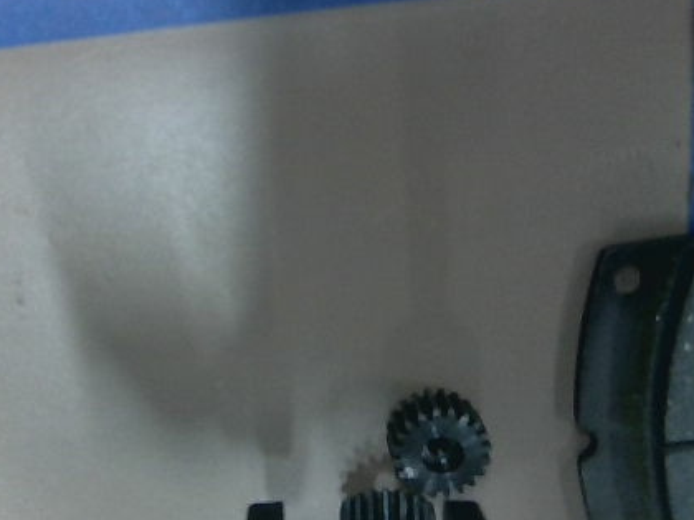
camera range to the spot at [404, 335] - 171 millimeters
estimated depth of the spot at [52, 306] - 163 millimeters
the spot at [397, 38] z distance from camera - 153 millimeters
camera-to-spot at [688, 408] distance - 170 millimeters
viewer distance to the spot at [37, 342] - 165 millimeters
